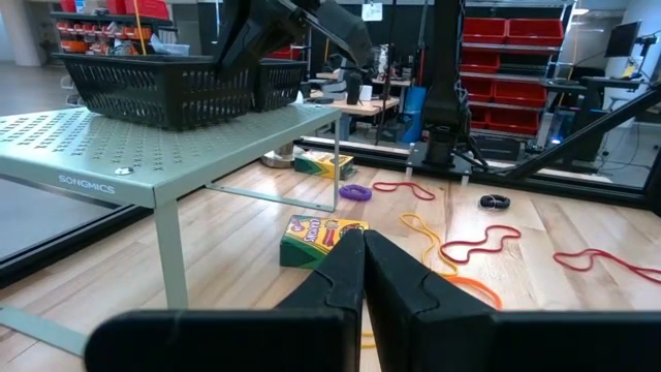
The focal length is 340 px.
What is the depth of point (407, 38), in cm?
432.1
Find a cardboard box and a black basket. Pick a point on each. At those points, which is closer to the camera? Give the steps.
Cardboard box: pixel (313, 233), depth ≈ 38.2 cm
Black basket: pixel (161, 91), depth ≈ 26.7 cm
Depths: 26.7 < 38.2
Answer: black basket
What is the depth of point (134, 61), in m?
0.262
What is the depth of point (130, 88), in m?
0.289
